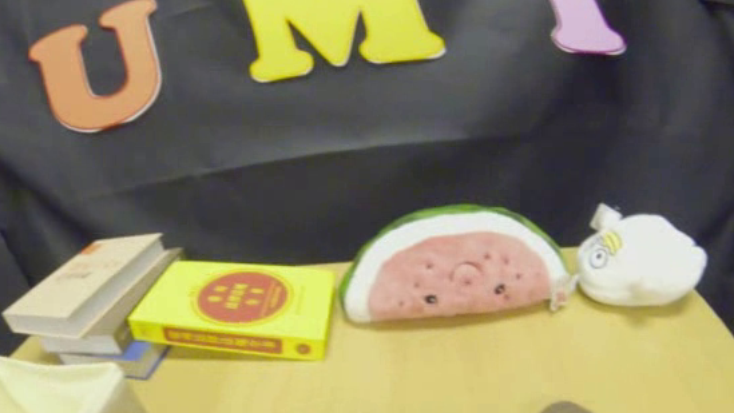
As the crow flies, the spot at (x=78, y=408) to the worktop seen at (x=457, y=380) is 40.3 cm.
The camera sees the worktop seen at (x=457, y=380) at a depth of 45.0 cm.
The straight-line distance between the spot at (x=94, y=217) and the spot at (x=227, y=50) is 53.2 cm.
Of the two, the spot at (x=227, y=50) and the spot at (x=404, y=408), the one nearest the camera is the spot at (x=404, y=408).
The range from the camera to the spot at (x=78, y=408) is 27.4 cm.
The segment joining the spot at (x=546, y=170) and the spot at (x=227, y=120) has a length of 63.1 cm.
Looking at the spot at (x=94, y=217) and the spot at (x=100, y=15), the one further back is the spot at (x=94, y=217).
